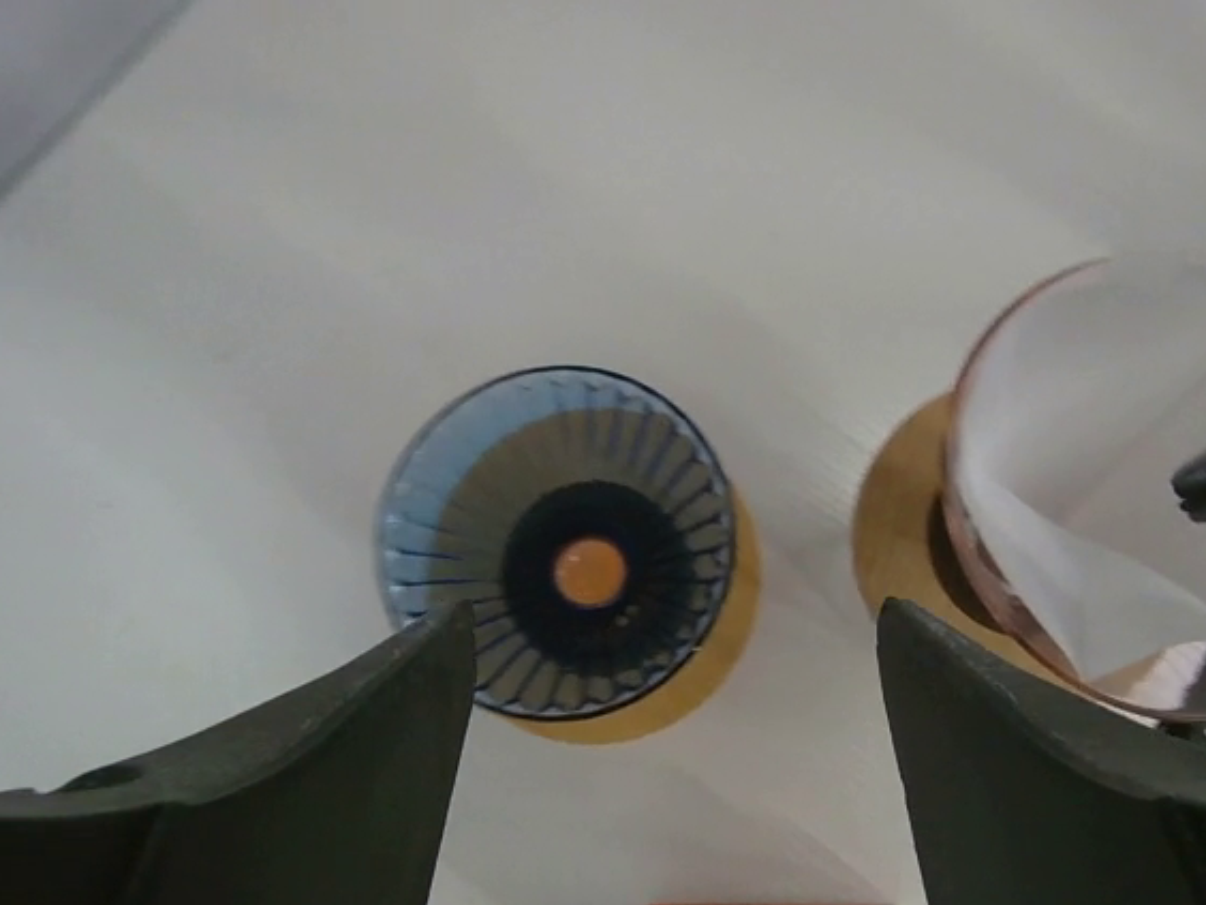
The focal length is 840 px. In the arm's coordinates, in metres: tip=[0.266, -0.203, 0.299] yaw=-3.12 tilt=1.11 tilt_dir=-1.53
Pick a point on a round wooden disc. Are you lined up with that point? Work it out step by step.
Round wooden disc: pixel (903, 550)
Where the gripper would land if it went straight down: (688, 648)
Error right in the picture ≈ 0.074 m
Error up in the picture ≈ 0.039 m
Picture right, in the arm's axes = (cos(yaw), sin(yaw)) = (cos(-3.12), sin(-3.12)) = (-1.000, -0.022)
Picture up, in the arm's axes = (-sin(yaw), cos(yaw)) = (0.022, -1.000)
Move = error right · picture right + error up · picture up = 0.074 · (-1.000, -0.022) + 0.039 · (0.022, -1.000) = (-0.073, -0.041) m
New position = tip + move = (0.266, -0.203) + (-0.073, -0.041) = (0.193, -0.244) m
Length of the move = √((-0.073)² + (-0.041)²) = 0.084 m
Lined up (within 0.02 m)? 0.084 ≥ 0.02, so no
